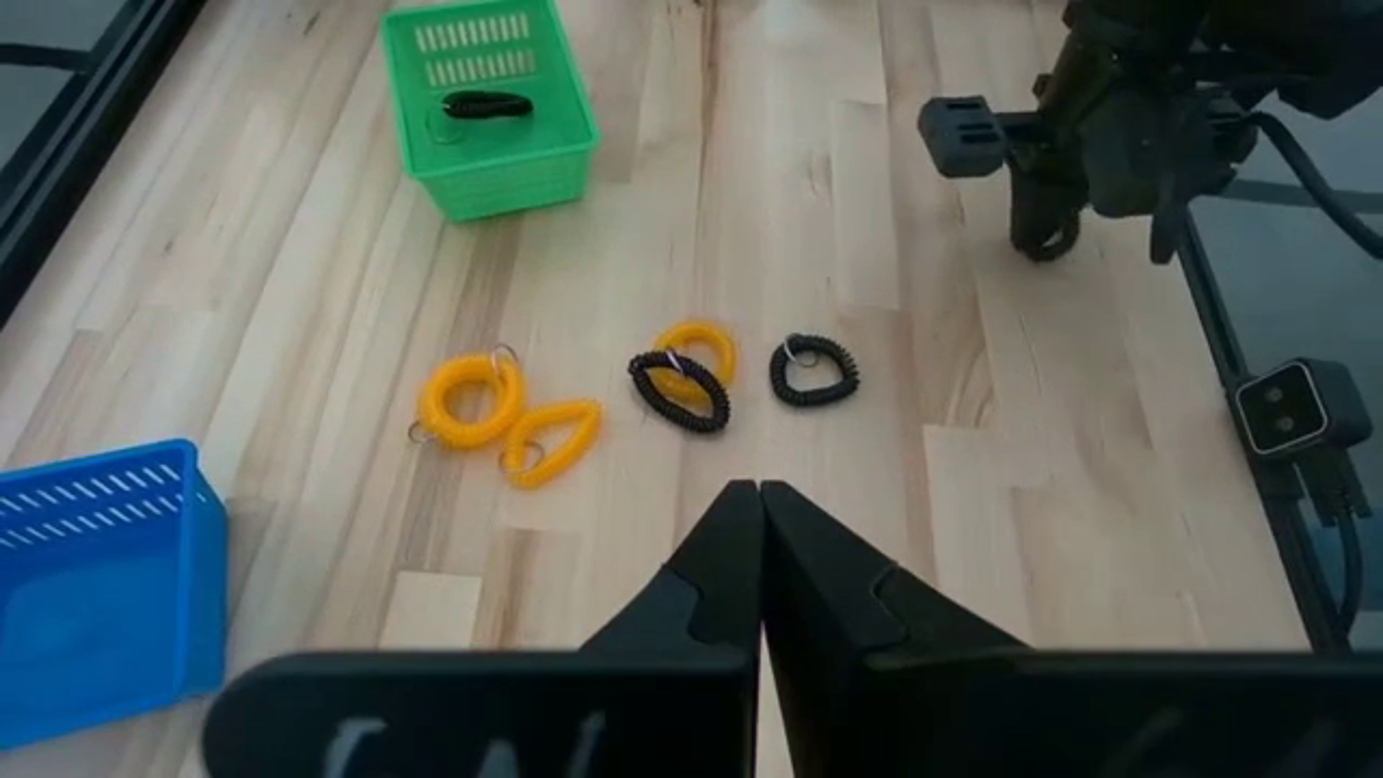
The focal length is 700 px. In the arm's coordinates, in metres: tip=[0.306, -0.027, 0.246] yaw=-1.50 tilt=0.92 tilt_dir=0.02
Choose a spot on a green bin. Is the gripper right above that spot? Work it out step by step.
Green bin: at (498, 165)
Where the gripper would land: (685, 729)
Error right in the picture: about -0.116 m
Error up in the picture: about 0.289 m
Picture right, in the arm's axes = (cos(yaw), sin(yaw)) = (cos(-1.50), sin(-1.50)) = (0.071, -0.997)
Picture up, in the arm's axes = (-sin(yaw), cos(yaw)) = (0.997, 0.071)
Move = error right * picture right + error up * picture up = -0.116 * (0.071, -0.997) + 0.289 * (0.997, 0.071) = (0.280, 0.136) m
Goal = tip + move = (0.306, -0.027) + (0.280, 0.136) = (0.586, 0.109) m
Length of the move = sqrt(0.280^2 + 0.136^2) = 0.311 m
Lined up (within 0.02 m)? 0.311 >= 0.02, so no
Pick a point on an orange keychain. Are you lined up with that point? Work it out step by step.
Orange keychain: at (679, 387)
Where the gripper would land: (685, 729)
Error right in the picture: about -0.006 m
Error up in the picture: about 0.174 m
Picture right, in the arm's axes = (cos(yaw), sin(yaw)) = (cos(-1.50), sin(-1.50)) = (0.071, -0.997)
Picture up, in the arm's axes = (-sin(yaw), cos(yaw)) = (0.997, 0.071)
Move = error right * picture right + error up * picture up = -0.006 * (0.071, -0.997) + 0.174 * (0.997, 0.071) = (0.173, 0.018) m
Goal = tip + move = (0.306, -0.027) + (0.173, 0.018) = (0.479, -0.009) m
Length of the move = sqrt(0.173^2 + 0.018^2) = 0.174 m
Lined up (within 0.02 m)? 0.174 >= 0.02, so no
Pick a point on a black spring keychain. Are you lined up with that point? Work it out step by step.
Black spring keychain: at (804, 344)
Where the gripper would land: (685, 729)
Error right in the picture: about 0.069 m
Error up in the picture: about 0.208 m
Picture right, in the arm's axes = (cos(yaw), sin(yaw)) = (cos(-1.50), sin(-1.50)) = (0.071, -0.997)
Picture up, in the arm's axes = (-sin(yaw), cos(yaw)) = (0.997, 0.071)
Move = error right * picture right + error up * picture up = 0.069 * (0.071, -0.997) + 0.208 * (0.997, 0.071) = (0.212, -0.054) m
Goal = tip + move = (0.306, -0.027) + (0.212, -0.054) = (0.518, -0.081) m
Length of the move = sqrt(0.212^2 + (-0.054)^2) = 0.219 m
Lined up (within 0.02 m)? 0.219 >= 0.02, so no
